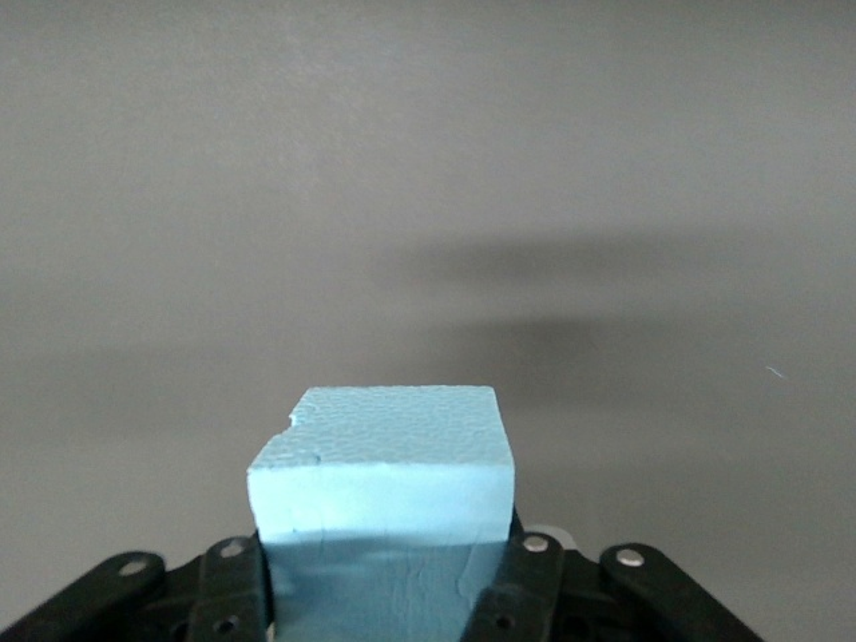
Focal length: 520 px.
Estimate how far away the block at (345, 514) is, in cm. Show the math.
Real span ≈ 5.5 cm
Edge pixels: (254, 514), (511, 514)
Span in pixels = 511 - 254 = 257 px
Distance = focal length · real span / span in pixels = 520 · 5.5 / 257 = 11.1 cm
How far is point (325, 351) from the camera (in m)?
0.39
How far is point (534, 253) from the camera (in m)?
0.36
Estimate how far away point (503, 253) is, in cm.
36.5
